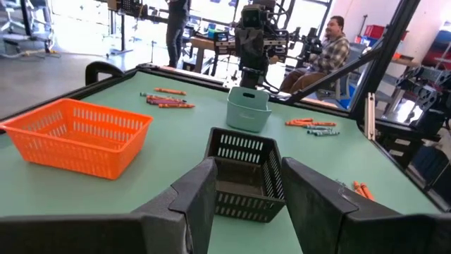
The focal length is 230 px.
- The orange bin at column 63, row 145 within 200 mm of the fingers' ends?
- nope
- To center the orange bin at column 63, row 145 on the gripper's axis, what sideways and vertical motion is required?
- left by 216 mm, down by 61 mm
